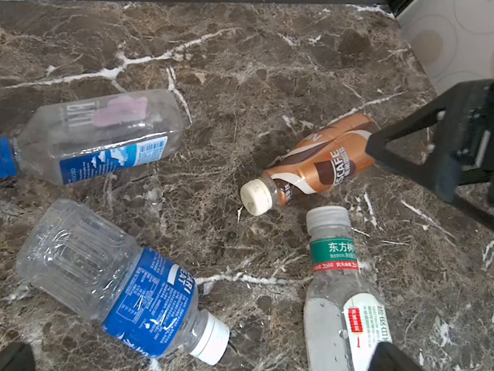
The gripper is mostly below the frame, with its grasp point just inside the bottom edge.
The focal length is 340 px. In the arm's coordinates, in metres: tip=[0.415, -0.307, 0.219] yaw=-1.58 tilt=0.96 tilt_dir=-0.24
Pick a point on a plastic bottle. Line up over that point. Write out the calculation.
Plastic bottle: at (111, 279)
Where the gripper would land: (116, 357)
Error right in the picture ≈ -0.014 m
Error up in the picture ≈ 0.045 m
Picture right, in the arm's axes = (cos(yaw), sin(yaw)) = (cos(-1.58), sin(-1.58)) = (-0.009, -1.000)
Picture up, in the arm's axes = (-sin(yaw), cos(yaw)) = (1.000, -0.009)
Move = error right × picture right + error up × picture up = -0.014 × (-0.009, -1.000) + 0.045 × (1.000, -0.009) = (0.045, 0.014) m
Goal = tip + move = (0.415, -0.307) + (0.045, 0.014) = (0.460, -0.293) m
Distance to move = √(0.045² + 0.014²) = 0.047 m
Lined up to begin with (within 0.02 m)? 0.047 ≥ 0.02, so no
